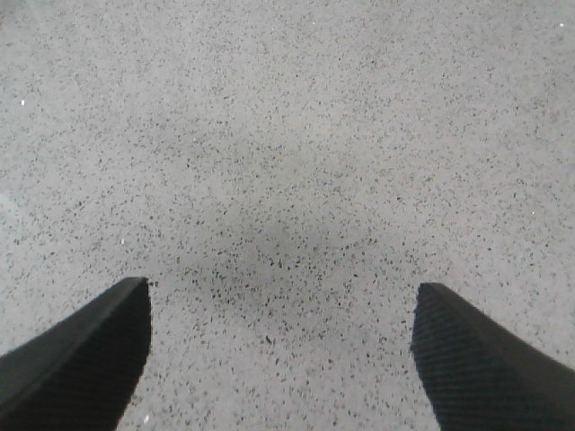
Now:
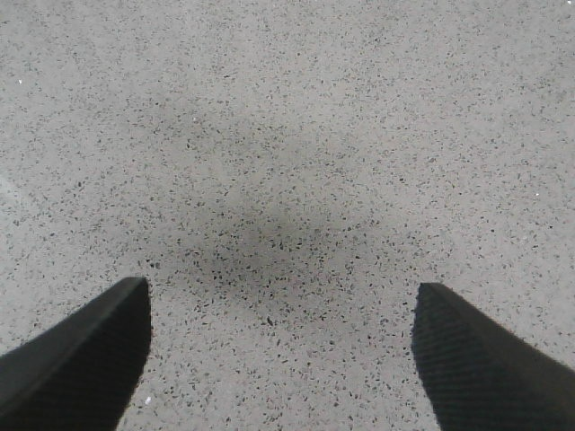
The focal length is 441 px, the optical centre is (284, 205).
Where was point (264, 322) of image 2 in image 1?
[263, 341]
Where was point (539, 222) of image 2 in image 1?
[535, 240]
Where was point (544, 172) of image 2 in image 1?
[539, 191]
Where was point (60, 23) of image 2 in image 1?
[64, 46]
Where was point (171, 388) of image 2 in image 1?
[169, 407]
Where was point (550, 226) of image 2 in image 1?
[546, 245]
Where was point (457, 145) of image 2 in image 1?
[454, 165]
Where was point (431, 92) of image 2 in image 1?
[427, 113]
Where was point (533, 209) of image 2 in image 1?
[529, 228]
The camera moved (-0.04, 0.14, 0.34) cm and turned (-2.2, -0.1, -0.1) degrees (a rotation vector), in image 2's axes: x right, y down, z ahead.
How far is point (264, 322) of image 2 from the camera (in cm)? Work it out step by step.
In image 1: (263, 341)
Lens distortion: small
With the camera's turn undone = (263, 341) rotated by (2.2, 0.1, 0.1) degrees = (264, 323)
Parallax in y = 323 - 322 = 1 px, too small to triangulate
Depth ≈ 27.8 cm
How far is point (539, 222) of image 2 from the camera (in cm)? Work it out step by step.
In image 1: (535, 240)
Lens distortion: small
With the camera's turn undone = (535, 240) rotated by (2.2, 0.1, 0.1) degrees = (535, 223)
Parallax in x = 535 - 539 = -4 px, too small to triangulate
Depth ≈ 30.9 cm
